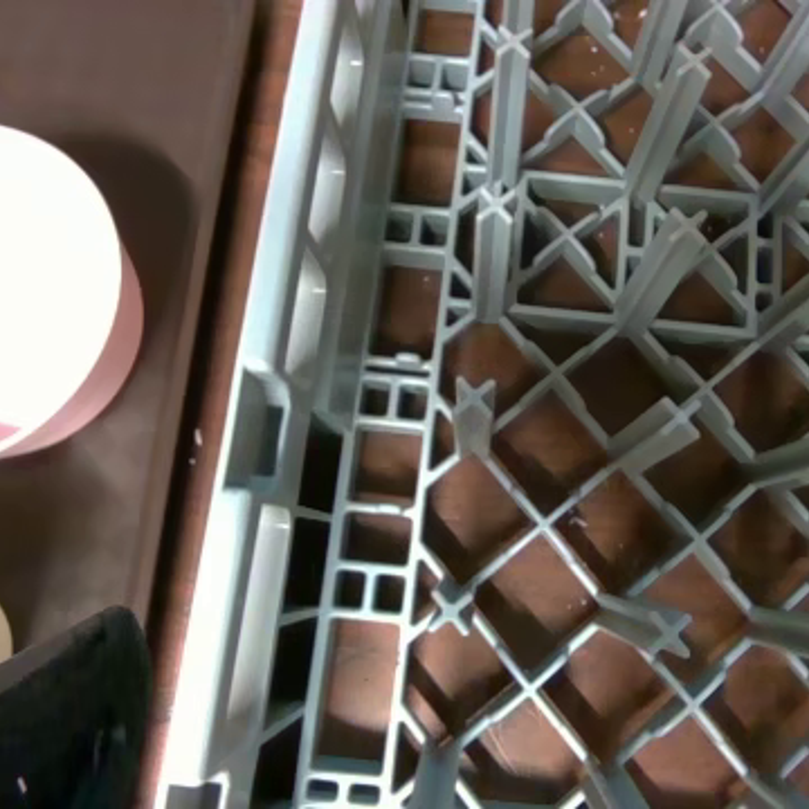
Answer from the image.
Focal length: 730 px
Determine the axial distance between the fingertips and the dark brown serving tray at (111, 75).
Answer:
Something like 10.2 inches.
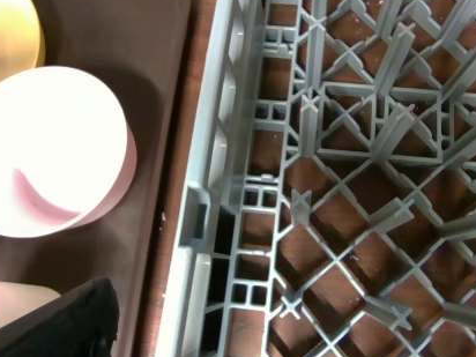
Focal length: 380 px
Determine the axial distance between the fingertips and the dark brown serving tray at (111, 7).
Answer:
Something like 11.3 inches.
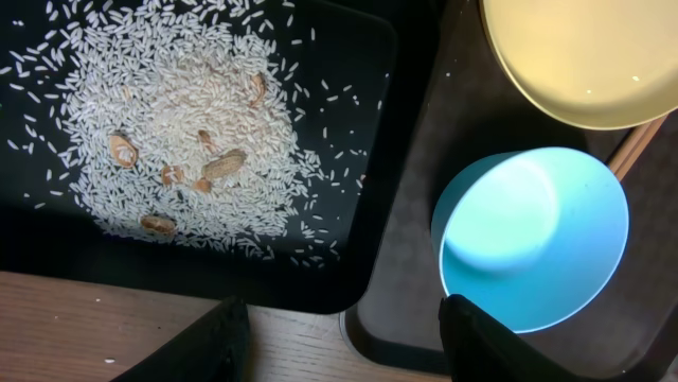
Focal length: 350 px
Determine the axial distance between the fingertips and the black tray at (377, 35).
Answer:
Something like 6.0 inches.
